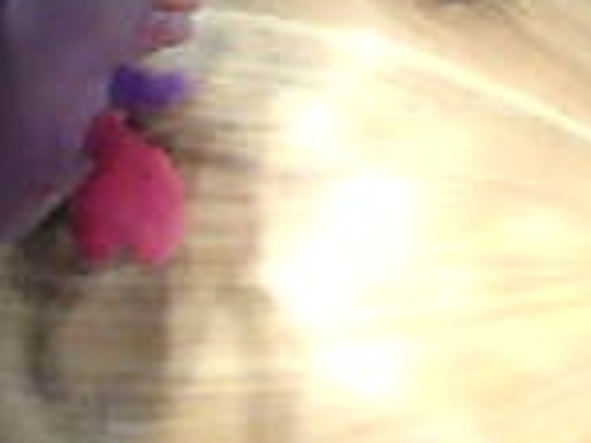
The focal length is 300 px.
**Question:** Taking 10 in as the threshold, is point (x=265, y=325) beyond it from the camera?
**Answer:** No.

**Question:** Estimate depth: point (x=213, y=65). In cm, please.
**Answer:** 13.3

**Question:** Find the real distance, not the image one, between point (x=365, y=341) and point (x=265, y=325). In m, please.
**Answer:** 0.045

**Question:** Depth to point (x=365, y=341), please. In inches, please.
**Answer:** 5.0

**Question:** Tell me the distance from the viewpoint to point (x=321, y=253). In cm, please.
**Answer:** 13.0

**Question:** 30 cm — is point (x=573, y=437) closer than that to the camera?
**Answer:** Yes.

